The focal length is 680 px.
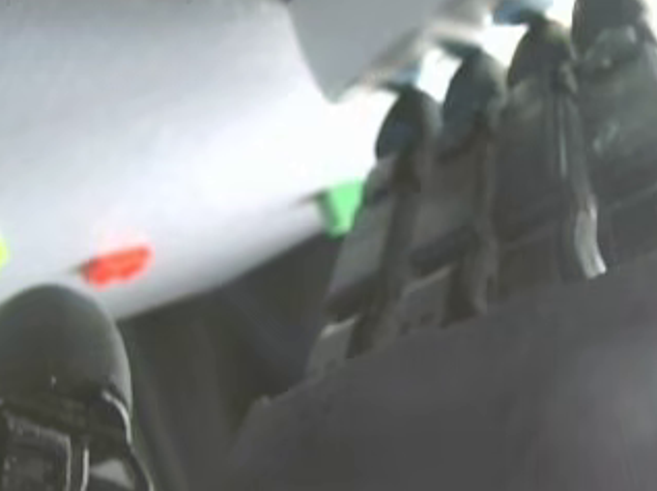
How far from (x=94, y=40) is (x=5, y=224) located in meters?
0.153

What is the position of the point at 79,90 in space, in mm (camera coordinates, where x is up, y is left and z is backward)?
(46, 72, -207)

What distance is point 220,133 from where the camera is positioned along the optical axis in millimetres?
290

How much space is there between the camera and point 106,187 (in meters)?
0.307

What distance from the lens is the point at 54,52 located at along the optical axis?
18.1 centimetres

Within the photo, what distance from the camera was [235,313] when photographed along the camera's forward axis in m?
0.851

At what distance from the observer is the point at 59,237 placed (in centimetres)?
35.5

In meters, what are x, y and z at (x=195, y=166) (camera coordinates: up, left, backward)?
(0.037, 0.061, -0.326)

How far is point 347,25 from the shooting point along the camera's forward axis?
0.173 meters

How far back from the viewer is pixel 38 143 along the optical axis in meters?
0.233

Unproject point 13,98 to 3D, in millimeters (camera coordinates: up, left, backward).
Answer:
(41, 86, -198)

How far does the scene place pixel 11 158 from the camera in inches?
9.36

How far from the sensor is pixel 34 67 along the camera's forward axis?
185 mm

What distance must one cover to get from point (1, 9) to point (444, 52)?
0.324 ft
